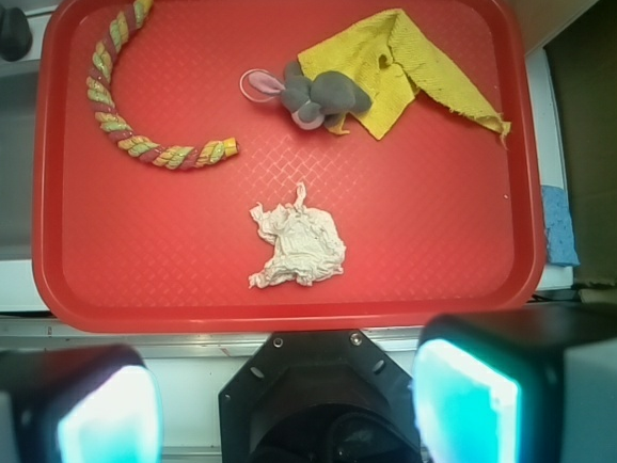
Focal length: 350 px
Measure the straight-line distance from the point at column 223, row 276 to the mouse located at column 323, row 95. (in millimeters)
Estimated: 160 mm.
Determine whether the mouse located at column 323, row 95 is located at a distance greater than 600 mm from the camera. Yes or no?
no
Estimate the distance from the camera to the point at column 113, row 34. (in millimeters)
Maybe 286 mm.
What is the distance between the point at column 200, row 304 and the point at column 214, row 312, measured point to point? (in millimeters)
Approximately 14 mm.
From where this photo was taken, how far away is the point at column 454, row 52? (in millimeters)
The camera is 317 mm from the point at column 454, row 52.
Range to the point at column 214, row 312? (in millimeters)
275 mm or so.
